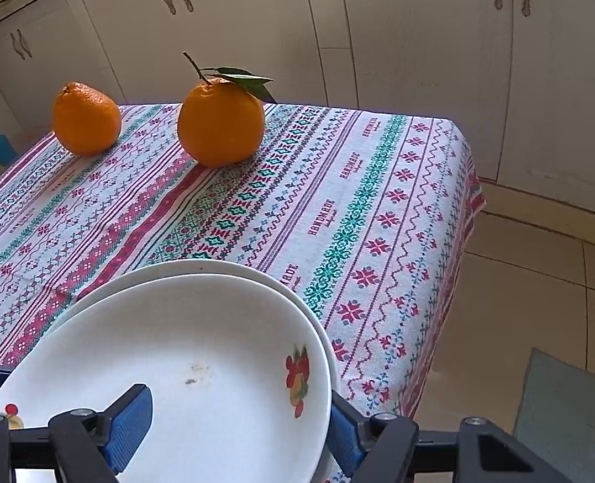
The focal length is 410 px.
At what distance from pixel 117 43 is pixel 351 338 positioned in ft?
4.30

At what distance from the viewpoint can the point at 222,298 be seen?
0.17m

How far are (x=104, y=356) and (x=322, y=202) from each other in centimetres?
20.2

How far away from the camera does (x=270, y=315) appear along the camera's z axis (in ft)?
0.54

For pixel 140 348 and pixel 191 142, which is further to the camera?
pixel 191 142

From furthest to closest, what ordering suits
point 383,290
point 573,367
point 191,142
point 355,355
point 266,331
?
point 573,367
point 191,142
point 383,290
point 355,355
point 266,331

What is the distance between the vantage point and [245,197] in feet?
1.11

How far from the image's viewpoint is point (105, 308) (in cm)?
18.1

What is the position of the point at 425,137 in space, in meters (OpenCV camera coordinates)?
(0.122, -0.100, 0.372)

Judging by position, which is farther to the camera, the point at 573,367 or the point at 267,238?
the point at 573,367

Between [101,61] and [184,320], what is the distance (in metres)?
1.39

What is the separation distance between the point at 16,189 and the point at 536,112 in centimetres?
101.9

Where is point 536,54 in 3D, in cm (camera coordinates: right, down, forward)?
(53.1, -42.1, 72.3)

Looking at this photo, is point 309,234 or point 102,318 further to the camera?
point 309,234

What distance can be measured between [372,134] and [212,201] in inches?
6.59

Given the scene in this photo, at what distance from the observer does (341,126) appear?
401 mm

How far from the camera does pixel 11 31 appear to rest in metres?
1.22

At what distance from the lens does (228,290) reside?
175 mm

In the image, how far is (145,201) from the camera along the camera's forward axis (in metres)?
0.36

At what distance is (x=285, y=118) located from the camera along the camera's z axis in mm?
429

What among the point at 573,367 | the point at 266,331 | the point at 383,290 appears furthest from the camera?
the point at 573,367

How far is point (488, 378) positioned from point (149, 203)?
0.72 m

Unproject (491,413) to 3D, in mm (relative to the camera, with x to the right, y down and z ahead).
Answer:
(389, 312, 686)
